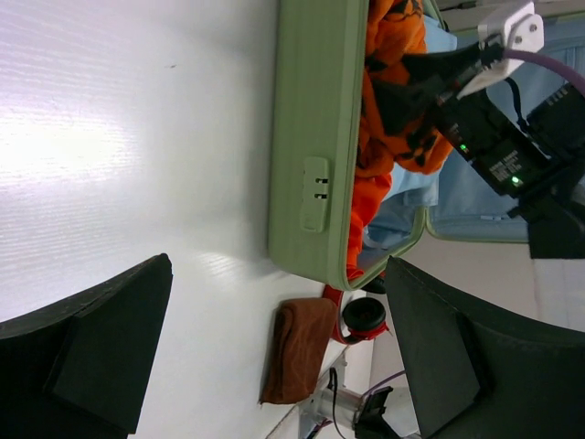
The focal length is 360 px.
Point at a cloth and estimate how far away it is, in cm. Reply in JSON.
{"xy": [297, 347], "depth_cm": 53.6}
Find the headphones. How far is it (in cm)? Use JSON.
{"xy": [365, 314], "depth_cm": 75.1}
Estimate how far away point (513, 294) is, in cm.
80.9
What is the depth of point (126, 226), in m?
0.298
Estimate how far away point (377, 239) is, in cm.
67.3
